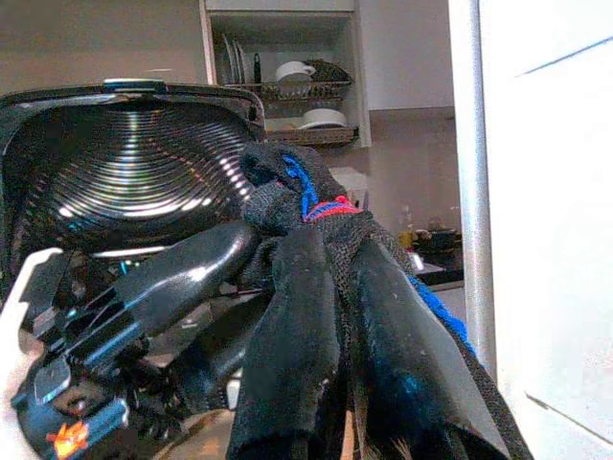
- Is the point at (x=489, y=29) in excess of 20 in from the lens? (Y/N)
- N.
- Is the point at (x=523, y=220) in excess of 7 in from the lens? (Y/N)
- Y.
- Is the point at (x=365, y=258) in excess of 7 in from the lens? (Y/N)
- N.
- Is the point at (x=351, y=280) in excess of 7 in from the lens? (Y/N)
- N.
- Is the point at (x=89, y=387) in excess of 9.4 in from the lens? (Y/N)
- N.
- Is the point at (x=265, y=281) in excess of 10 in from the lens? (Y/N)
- N.
